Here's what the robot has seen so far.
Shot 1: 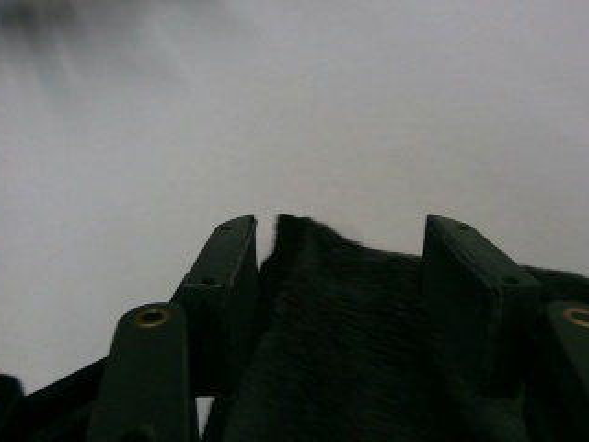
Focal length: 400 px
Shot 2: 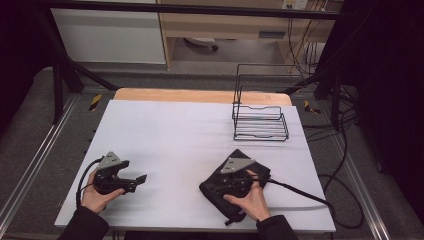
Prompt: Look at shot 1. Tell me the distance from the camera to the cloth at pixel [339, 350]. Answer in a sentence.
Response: From where the picture was taken, the cloth at pixel [339, 350] is about 0.115m away.

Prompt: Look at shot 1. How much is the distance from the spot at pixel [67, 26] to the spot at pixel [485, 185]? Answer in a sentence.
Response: The real-world distance between the spot at pixel [67, 26] and the spot at pixel [485, 185] is approximately 0.282m.

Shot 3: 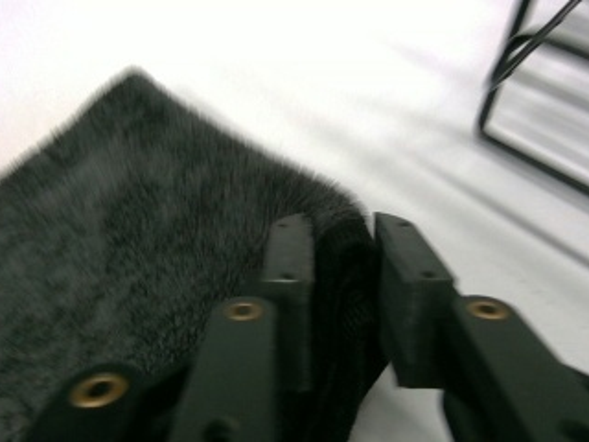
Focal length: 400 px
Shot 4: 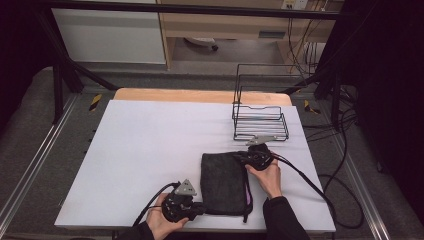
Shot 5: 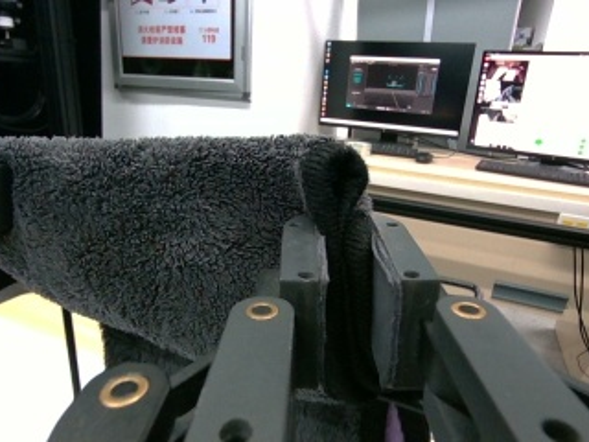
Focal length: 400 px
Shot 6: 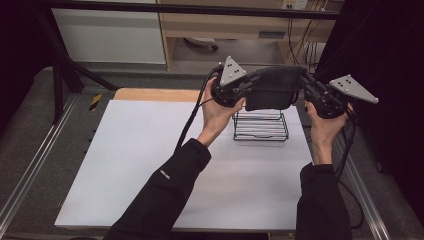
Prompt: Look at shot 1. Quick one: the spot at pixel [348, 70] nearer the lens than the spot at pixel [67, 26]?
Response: yes

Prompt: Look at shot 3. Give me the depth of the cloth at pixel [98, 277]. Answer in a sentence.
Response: The photo places the cloth at pixel [98, 277] at a depth of 0.104m.

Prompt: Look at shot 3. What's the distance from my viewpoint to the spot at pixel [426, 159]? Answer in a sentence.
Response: In camera coordinates, the spot at pixel [426, 159] has a depth of 0.156m.

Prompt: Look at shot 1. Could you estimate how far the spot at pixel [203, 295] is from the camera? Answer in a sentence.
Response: The depth of the spot at pixel [203, 295] is 0.070m.

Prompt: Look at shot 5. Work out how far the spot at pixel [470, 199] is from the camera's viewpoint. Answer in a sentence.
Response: The depth at the spot at pixel [470, 199] is 1.237m.

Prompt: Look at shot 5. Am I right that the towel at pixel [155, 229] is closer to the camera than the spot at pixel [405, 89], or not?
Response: yes

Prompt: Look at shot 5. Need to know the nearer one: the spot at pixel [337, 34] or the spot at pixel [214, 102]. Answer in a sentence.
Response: From the camera's viewpoint, the closer of the spot at pixel [337, 34] and the spot at pixel [214, 102] is the spot at pixel [214, 102].

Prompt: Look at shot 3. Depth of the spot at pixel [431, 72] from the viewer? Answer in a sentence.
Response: From where the picture was taken, the spot at pixel [431, 72] is about 0.179m away.

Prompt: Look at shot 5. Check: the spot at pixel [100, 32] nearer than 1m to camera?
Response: no

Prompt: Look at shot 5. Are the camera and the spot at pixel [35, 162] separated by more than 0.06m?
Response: yes

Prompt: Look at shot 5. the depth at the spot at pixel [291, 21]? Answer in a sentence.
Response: The camera's distance to the spot at pixel [291, 21] comes out to 1.525m.

